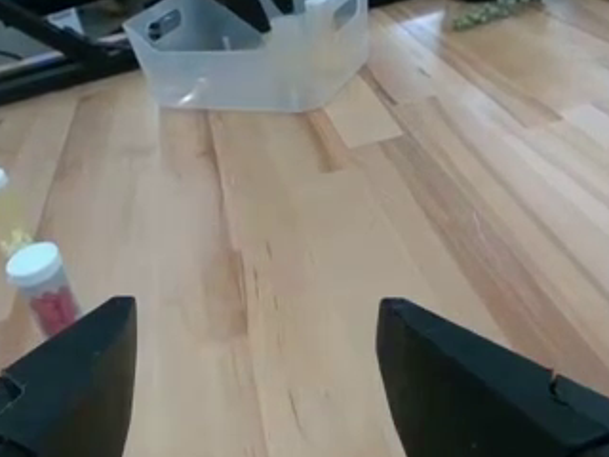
The picture puts the spot at pixel (118,341) at a depth of 0.084 m.
The estimated depth of the spot at pixel (113,294) from the camera is 0.348 m.
The camera's distance to the spot at pixel (132,101) comes out to 0.599 m.
In this image, the depth of the spot at pixel (195,242) is roughly 0.378 m.
Looking at the spot at pixel (196,387) and the spot at pixel (391,229), the camera sits closer to the spot at pixel (196,387).
The Euclidean distance from the spot at pixel (132,101) to the spot at pixel (391,229) measures 0.350 m.
The spot at pixel (324,240) has a depth from the camera of 0.360 m.
The distance of the spot at pixel (196,387) from the spot at pixel (195,242) is about 0.118 m.
